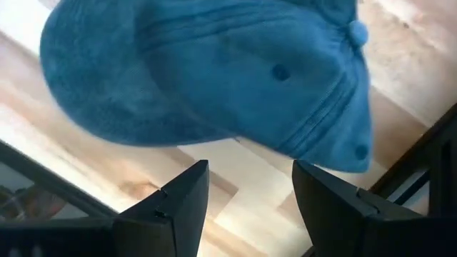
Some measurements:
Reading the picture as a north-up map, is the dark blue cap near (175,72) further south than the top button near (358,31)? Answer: yes
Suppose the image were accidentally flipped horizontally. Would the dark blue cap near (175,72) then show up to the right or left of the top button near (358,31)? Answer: right
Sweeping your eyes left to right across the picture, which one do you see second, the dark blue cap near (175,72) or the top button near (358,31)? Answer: the top button
